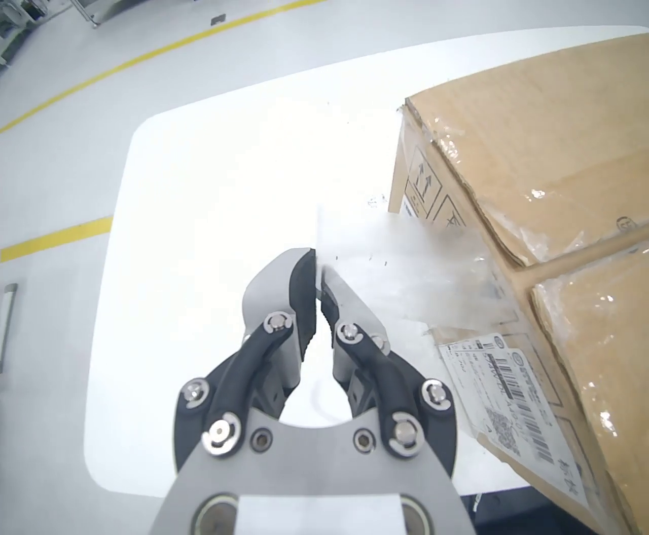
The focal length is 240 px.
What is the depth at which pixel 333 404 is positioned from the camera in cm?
24.6

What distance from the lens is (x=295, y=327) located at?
91mm

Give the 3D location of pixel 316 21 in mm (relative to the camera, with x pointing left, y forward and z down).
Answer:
(-2, 1429, -1563)

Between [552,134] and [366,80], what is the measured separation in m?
0.35

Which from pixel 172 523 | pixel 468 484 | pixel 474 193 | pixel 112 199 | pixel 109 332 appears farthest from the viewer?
pixel 112 199

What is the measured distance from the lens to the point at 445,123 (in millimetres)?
124

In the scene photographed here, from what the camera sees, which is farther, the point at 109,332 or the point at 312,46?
the point at 312,46

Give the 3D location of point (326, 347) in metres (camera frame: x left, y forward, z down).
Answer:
(-0.012, 0.263, 0.084)

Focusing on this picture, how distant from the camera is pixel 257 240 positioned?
1.042 feet

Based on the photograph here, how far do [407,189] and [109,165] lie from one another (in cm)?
180.9

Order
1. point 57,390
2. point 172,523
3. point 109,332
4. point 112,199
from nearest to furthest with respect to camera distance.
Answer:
point 172,523 < point 109,332 < point 57,390 < point 112,199

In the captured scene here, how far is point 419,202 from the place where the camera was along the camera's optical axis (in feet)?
0.53

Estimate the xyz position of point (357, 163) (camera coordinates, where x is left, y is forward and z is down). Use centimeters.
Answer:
(-5.7, 32.6, -14.3)

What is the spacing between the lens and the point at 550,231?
95 mm

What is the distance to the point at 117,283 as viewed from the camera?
1.110 ft

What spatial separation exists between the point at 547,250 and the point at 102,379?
0.45m

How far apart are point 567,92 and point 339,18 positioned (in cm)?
195.1

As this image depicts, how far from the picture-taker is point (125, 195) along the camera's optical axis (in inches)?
15.28

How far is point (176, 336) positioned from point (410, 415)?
0.31 metres

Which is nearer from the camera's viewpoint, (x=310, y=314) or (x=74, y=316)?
(x=310, y=314)

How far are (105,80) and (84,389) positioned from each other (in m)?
2.13

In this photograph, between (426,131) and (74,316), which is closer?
(426,131)

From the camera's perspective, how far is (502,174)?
0.11 meters
